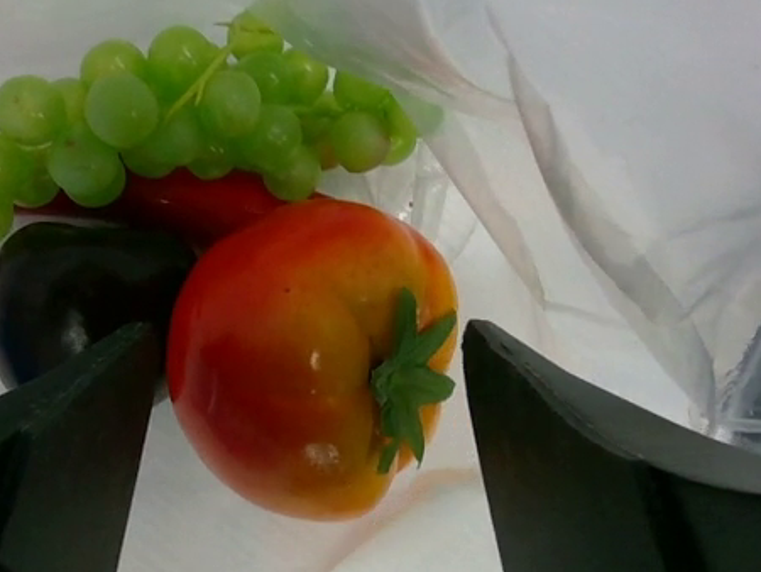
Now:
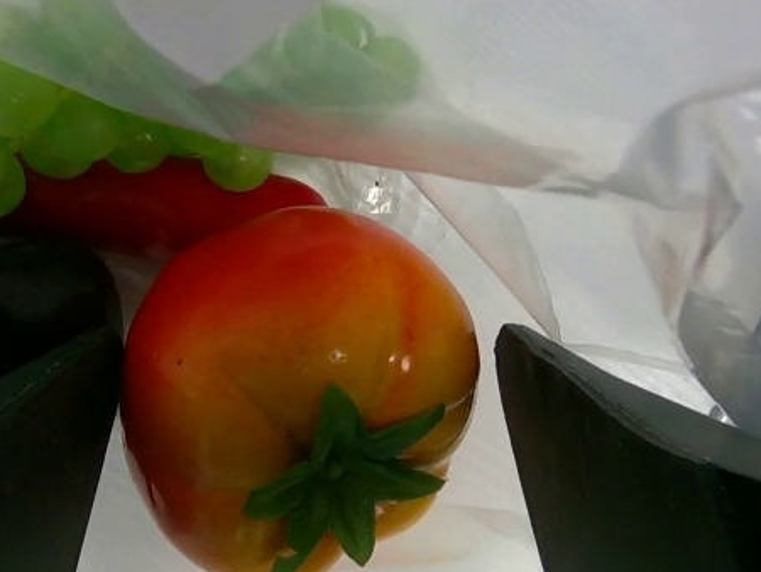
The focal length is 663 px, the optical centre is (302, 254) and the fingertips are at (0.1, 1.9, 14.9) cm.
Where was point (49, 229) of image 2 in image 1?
[141, 216]
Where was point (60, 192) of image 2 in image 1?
[149, 188]
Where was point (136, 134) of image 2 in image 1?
[212, 147]
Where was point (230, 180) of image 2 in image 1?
[284, 191]
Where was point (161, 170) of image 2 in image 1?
[227, 179]
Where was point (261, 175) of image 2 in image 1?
[308, 189]
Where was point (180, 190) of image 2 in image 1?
[241, 196]
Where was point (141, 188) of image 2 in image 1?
[209, 192]
